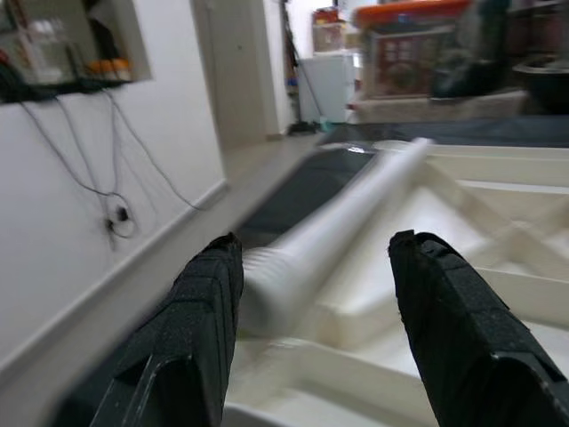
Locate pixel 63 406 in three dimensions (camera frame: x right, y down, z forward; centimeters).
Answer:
(-14.4, 12.5, 23.1)

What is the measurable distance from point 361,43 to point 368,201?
97.2cm

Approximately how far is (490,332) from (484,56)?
1.193 m

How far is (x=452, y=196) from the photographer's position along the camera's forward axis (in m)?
0.403

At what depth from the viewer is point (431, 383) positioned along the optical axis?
0.256 ft

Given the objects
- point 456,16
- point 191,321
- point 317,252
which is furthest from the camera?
point 456,16

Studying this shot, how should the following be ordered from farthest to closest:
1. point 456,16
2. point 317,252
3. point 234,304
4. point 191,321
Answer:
point 456,16, point 317,252, point 234,304, point 191,321

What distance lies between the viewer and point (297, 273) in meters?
0.208

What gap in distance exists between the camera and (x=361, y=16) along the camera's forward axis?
108.9 centimetres

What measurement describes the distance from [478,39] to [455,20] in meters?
0.085

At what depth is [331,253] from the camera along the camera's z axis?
0.242 metres

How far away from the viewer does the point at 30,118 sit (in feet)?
3.796

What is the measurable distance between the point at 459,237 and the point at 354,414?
216 mm

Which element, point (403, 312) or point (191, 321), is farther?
point (403, 312)

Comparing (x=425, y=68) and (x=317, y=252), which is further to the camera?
(x=425, y=68)

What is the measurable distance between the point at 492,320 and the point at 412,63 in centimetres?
116.7

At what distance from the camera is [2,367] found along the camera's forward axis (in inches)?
43.30

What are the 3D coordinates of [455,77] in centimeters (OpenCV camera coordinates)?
(48.7, -38.3, 104.2)

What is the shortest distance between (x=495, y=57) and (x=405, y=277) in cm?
119.4

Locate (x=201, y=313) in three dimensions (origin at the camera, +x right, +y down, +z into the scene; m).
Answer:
(-0.016, 0.019, 0.067)

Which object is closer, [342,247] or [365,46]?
[342,247]

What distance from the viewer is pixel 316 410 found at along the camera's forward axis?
0.189 meters

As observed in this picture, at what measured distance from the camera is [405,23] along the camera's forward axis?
1.049m
